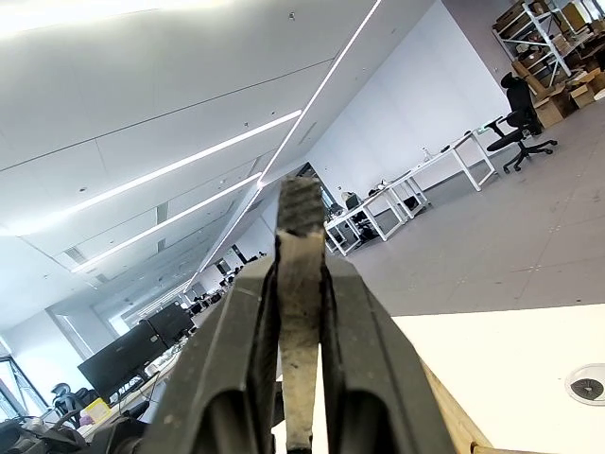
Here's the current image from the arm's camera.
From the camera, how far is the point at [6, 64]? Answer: Around 4.8 feet.
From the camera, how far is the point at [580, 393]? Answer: Around 1.0 feet.
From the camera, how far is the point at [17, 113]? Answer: Around 5.7 feet.
